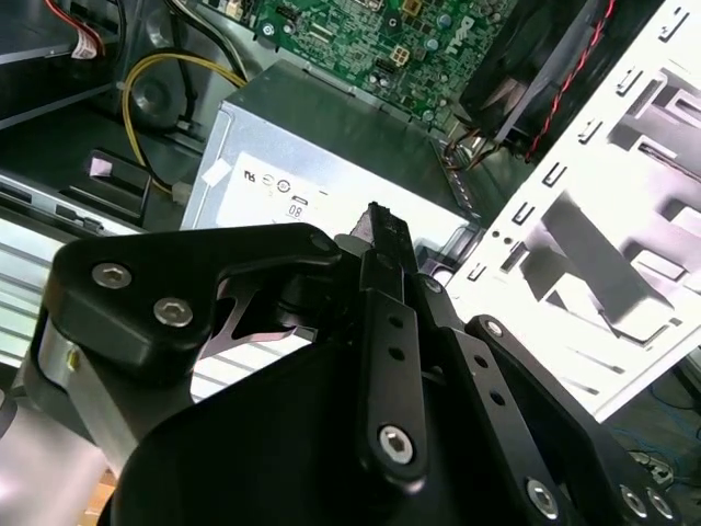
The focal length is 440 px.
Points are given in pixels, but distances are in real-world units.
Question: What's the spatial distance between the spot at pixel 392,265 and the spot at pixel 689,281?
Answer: about 17.1 in

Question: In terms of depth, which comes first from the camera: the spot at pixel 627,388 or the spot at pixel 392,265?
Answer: the spot at pixel 392,265

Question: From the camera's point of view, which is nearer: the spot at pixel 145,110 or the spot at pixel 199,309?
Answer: the spot at pixel 199,309

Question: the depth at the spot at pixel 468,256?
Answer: about 8.7 in

